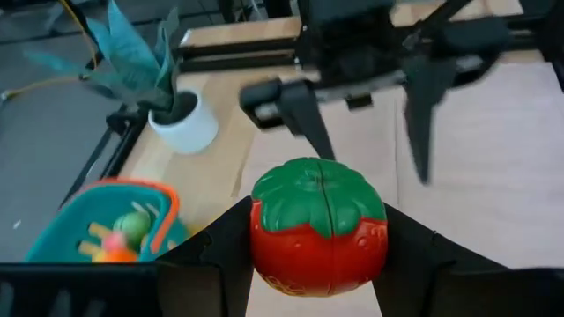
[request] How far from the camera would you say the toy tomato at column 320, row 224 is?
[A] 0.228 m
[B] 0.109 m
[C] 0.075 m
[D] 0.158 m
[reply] [C]
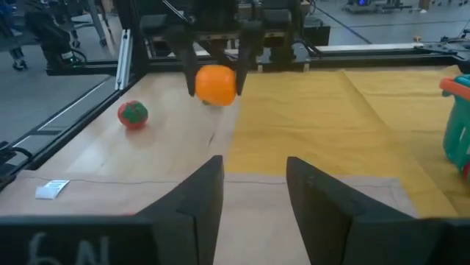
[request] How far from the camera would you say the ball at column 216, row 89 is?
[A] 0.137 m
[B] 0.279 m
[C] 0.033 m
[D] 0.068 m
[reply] [B]
